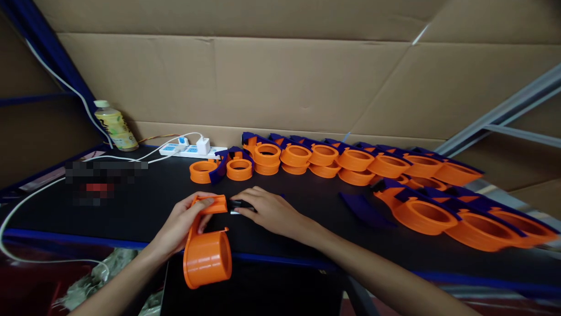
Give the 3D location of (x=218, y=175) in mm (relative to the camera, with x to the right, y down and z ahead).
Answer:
(-168, 65, 376)

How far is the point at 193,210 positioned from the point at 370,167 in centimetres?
48.3

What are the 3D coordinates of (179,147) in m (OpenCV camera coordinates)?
(-0.332, -0.046, 0.421)

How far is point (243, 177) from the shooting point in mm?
411

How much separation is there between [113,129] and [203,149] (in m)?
0.278

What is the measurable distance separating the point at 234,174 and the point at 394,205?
0.418 m

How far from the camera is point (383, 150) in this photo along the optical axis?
55.7 centimetres

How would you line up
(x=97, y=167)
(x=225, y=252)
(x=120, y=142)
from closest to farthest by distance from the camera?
(x=225, y=252) < (x=97, y=167) < (x=120, y=142)

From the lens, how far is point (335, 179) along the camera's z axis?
0.523 meters

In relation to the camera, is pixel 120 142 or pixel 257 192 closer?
pixel 257 192

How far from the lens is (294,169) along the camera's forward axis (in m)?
0.496

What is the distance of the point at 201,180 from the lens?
354 millimetres

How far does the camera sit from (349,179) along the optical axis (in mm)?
501

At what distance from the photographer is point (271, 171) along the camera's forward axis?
0.460m

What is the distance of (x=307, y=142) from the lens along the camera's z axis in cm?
51.1

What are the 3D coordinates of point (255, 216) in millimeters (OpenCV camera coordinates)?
(-46, 143, 267)

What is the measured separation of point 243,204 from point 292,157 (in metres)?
0.213

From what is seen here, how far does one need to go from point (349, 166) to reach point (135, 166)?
615 millimetres

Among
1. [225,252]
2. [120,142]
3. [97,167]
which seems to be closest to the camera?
[225,252]

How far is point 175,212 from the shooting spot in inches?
8.41

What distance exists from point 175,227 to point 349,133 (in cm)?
57.6

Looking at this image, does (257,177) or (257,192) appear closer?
(257,192)

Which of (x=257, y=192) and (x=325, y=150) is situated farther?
(x=325, y=150)
